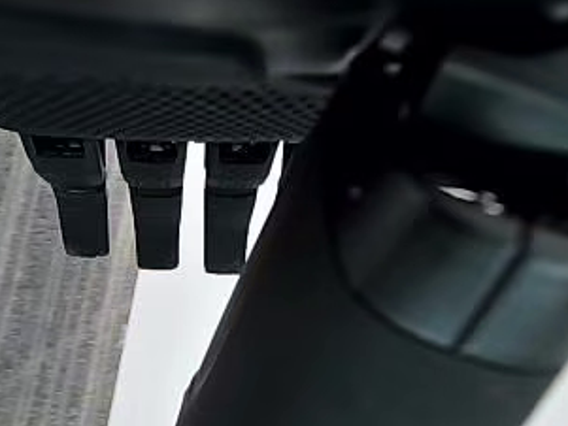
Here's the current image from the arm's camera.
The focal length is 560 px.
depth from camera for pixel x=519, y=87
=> 5.3 centimetres
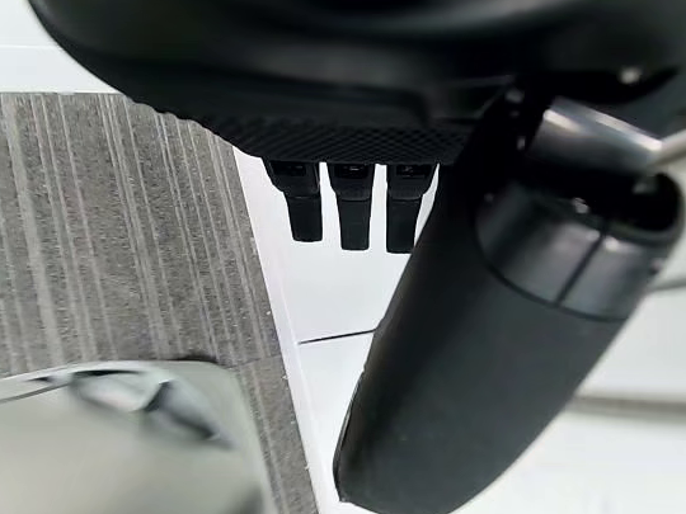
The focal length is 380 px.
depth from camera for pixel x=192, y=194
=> 64.8 centimetres
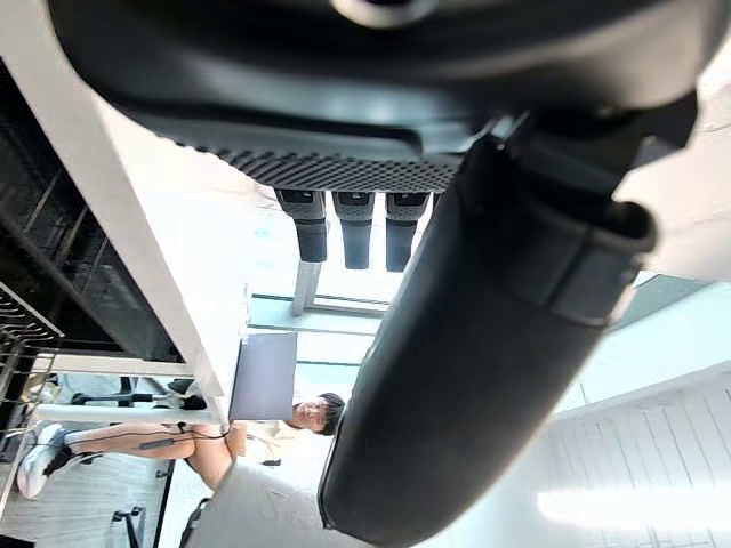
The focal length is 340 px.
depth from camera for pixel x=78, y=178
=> 25.6 centimetres
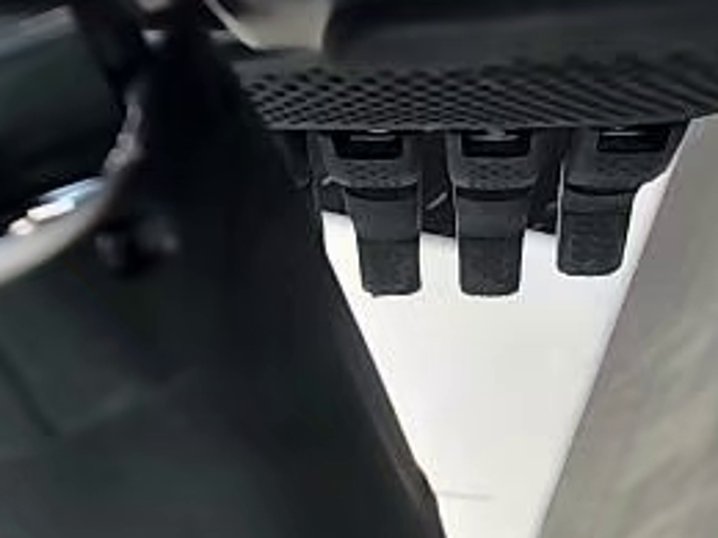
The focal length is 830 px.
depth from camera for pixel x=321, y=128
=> 10.0 centimetres
